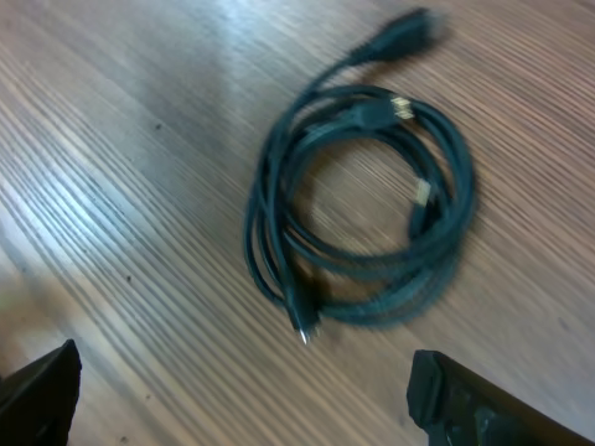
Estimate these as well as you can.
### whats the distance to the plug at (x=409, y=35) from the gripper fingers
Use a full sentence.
The distance from the fingertips to the plug at (x=409, y=35) is 0.195 m.

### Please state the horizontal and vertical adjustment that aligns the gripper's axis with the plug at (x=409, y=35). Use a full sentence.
It's 0.083 m right and 0.073 m up in the gripper's frame.

